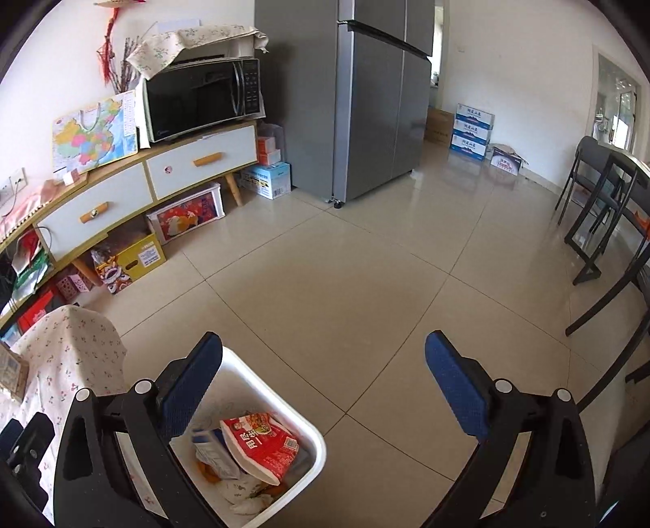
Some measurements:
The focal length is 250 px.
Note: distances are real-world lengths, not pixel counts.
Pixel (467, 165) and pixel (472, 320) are 179.3 centimetres apart.
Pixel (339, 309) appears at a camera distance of 68.9 centimetres.
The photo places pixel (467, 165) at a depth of 185.0 centimetres.
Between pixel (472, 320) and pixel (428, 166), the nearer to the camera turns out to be pixel (472, 320).
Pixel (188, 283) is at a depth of 74.4 centimetres.
